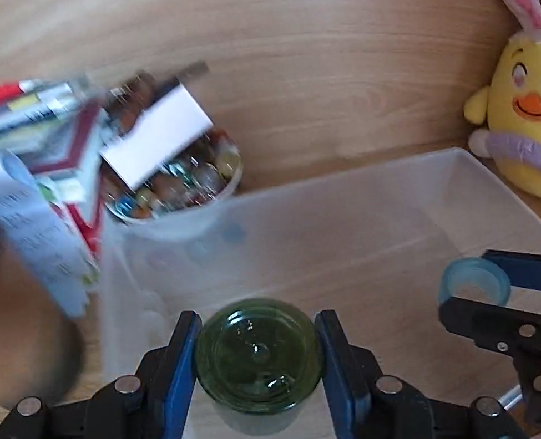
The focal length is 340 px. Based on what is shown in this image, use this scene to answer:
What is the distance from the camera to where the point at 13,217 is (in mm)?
161

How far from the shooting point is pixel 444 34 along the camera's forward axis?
285mm

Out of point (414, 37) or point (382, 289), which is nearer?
point (382, 289)

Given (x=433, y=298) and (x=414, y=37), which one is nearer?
(x=433, y=298)

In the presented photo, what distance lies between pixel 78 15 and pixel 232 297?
0.245 metres

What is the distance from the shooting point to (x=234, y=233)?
27.4 cm

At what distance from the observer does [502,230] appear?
0.203 metres

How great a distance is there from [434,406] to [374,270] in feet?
0.583

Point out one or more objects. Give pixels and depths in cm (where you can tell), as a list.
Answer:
- clear bin (509,203)
- green bottle (259,364): 9.8 cm

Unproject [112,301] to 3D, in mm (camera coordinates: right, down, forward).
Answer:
(-71, 37, 140)

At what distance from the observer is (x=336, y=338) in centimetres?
9.7

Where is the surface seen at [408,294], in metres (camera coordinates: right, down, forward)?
(0.098, 0.052, 0.224)

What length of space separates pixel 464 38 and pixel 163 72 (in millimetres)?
311

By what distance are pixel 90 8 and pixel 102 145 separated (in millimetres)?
115

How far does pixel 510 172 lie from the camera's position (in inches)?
11.38

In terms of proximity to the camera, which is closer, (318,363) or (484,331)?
(318,363)

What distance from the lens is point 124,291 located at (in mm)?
166

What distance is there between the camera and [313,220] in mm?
222
